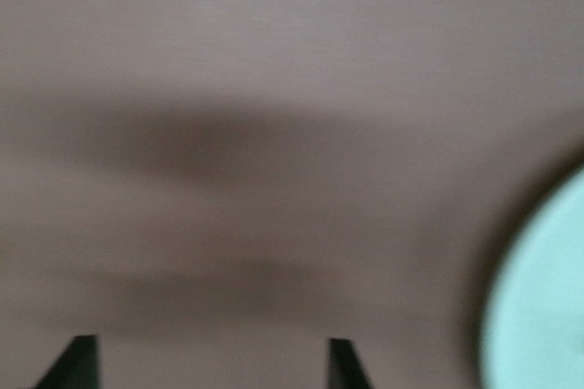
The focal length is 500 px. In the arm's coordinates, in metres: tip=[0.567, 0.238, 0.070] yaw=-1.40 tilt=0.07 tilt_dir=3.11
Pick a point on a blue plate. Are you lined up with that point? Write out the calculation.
Blue plate: at (578, 267)
Going straight down, the gripper lands at: (227, 273)
Gap right in the image: about 0.164 m
Gap up in the image: about 0.003 m
Image right, in the arm's axes = (cos(yaw), sin(yaw)) = (cos(-1.40), sin(-1.40)) = (0.170, -0.985)
Image up, in the arm's axes = (-sin(yaw), cos(yaw)) = (0.985, 0.170)
Move = gap right * image right + gap up * image up = 0.164 * (0.170, -0.985) + 0.003 * (0.985, 0.170) = (0.031, -0.161) m
New position = tip + move = (0.567, 0.238) + (0.031, -0.161) = (0.598, 0.077) m
Distance to move = sqrt(0.031^2 + (-0.161)^2) = 0.164 m
Lined up (within 0.02 m)? 0.164 >= 0.02, so no
